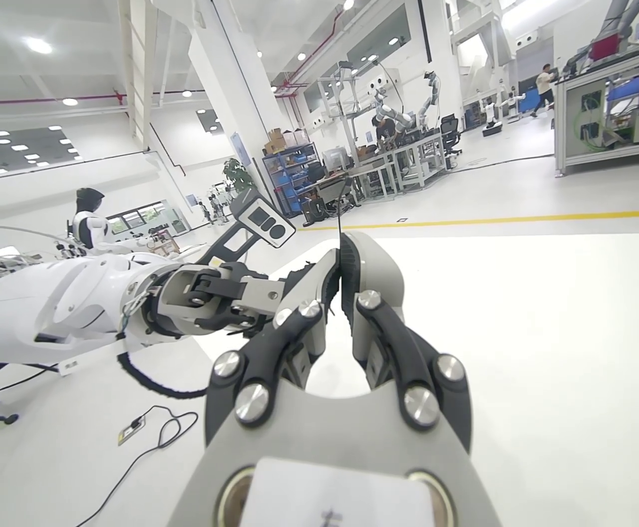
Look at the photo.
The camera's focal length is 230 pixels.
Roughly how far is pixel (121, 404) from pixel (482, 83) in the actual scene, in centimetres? Approximately 757 cm
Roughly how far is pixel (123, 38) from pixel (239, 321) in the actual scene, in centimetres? Approximately 728 cm
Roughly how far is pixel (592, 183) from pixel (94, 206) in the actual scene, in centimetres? Approximately 471 cm
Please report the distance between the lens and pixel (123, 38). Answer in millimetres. Approximately 4380 mm
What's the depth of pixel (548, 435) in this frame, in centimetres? Approximately 21 cm
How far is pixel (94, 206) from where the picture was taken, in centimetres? Approximately 216 cm
